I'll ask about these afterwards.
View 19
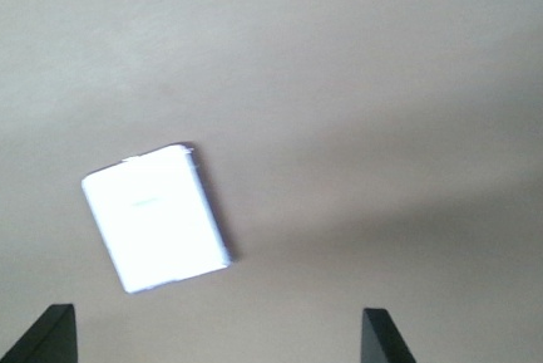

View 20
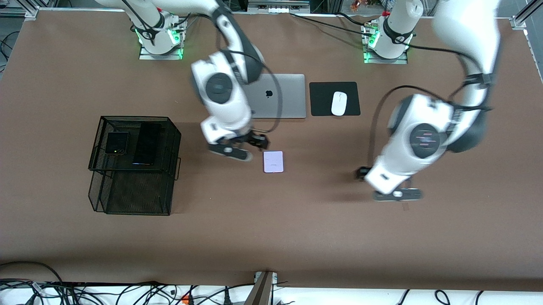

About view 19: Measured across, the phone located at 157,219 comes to 3.3 inches.
